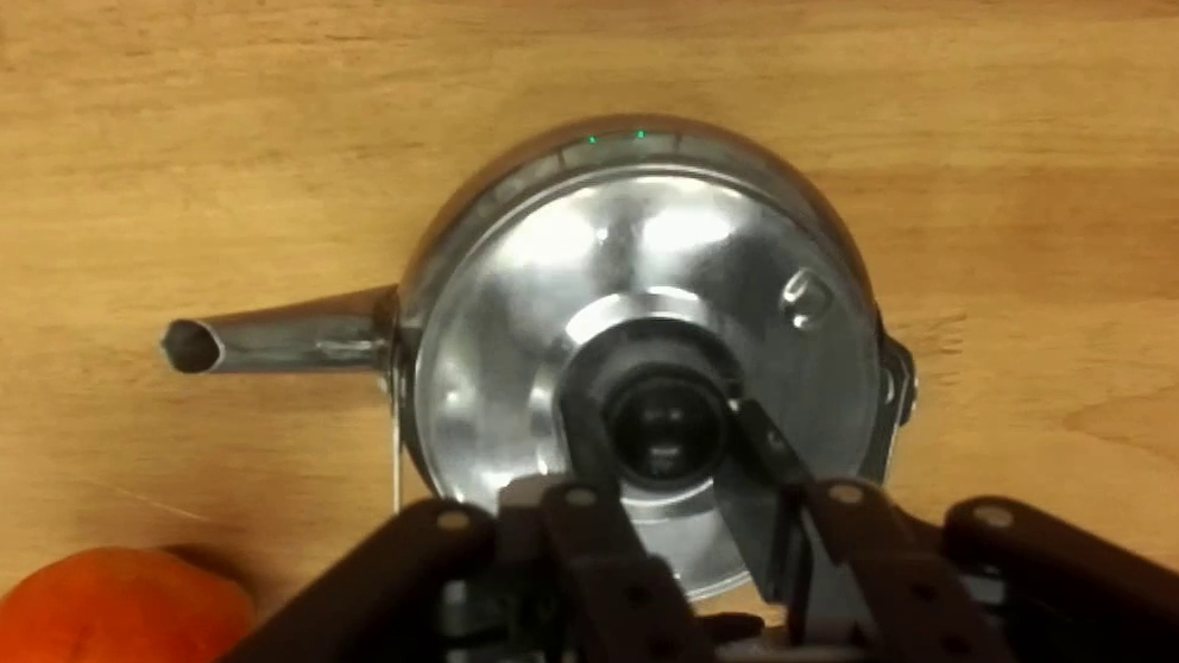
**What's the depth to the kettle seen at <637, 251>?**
167 mm.

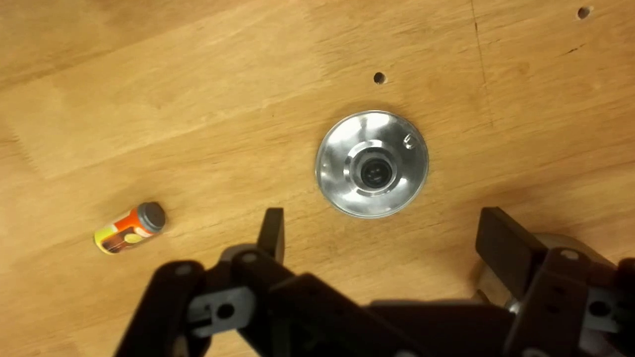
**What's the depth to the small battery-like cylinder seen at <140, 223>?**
308 mm.

